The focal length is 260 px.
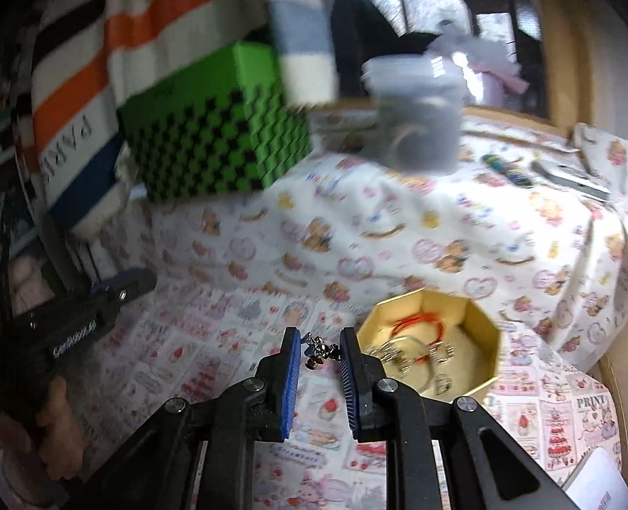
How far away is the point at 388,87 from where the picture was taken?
0.173 meters

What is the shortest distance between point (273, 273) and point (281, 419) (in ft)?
0.817

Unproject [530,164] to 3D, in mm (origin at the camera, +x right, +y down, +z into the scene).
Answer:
(254, -112, 214)

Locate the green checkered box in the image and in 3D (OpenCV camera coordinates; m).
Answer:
[209, 126], at (-0.091, -0.112, 0.194)

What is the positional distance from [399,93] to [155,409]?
358mm

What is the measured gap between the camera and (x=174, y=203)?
0.961ft

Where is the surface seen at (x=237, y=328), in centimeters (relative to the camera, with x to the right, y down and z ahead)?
(-8.7, 8.2, 27.6)

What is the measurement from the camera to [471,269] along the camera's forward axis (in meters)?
0.218

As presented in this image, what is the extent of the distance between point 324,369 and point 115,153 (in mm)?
402

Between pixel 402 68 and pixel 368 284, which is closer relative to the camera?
pixel 402 68

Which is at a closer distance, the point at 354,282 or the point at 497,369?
the point at 497,369

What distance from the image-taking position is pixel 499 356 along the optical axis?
14.8cm

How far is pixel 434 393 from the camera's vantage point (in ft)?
0.576

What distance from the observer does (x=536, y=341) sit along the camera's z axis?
0.196 metres

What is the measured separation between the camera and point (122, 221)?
35.0 cm

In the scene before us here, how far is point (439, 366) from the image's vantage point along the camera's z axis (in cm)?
19.7

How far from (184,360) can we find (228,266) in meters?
0.133

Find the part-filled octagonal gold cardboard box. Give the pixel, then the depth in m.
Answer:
[485, 321], 0.190 m

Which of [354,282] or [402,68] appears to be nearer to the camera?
[402,68]
